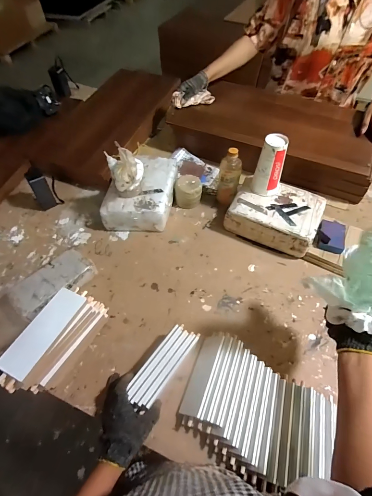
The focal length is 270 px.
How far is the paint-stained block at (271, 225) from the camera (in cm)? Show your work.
Edges: (233, 199), (317, 231)
True span ≈ 28.7 cm
Span in pixels = √((317 − 233)² + (231 − 199)²) = 90 px
Distance = focal length × true span / span in pixels = 270 × 28.7 / 90 = 86.1 cm
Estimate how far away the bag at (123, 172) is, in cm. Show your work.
Edges: (115, 141), (132, 196)
True span ≈ 16.5 cm
Span in pixels = √((132 − 115)² + (196 − 141)²) = 58 px
Distance = focal length × true span / span in pixels = 270 × 16.5 / 58 = 76.8 cm
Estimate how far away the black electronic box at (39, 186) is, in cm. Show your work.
Edges: (30, 167), (49, 209)
True span ≈ 14.5 cm
Span in pixels = √((49 − 30)² + (209 − 167)²) = 46 px
Distance = focal length × true span / span in pixels = 270 × 14.5 / 46 = 85.1 cm
